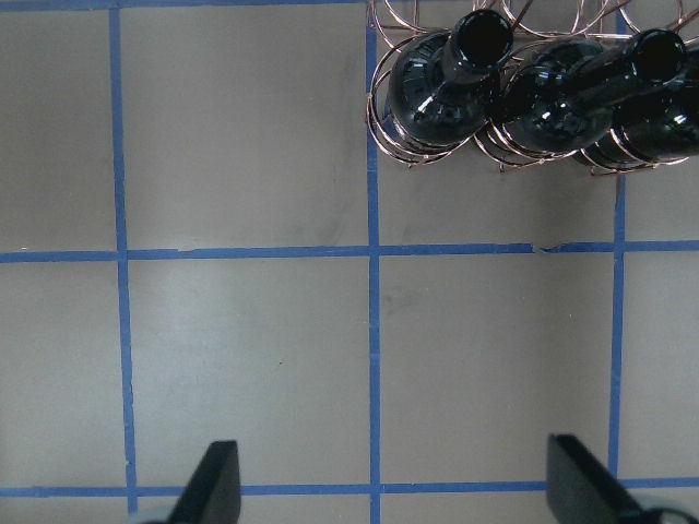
What movement along the gripper's own three axes takes its tips to the bottle at pixel (450, 111)? -> right: 4.7 centimeters, then up: 13.5 centimeters, then forward: 15.8 centimeters
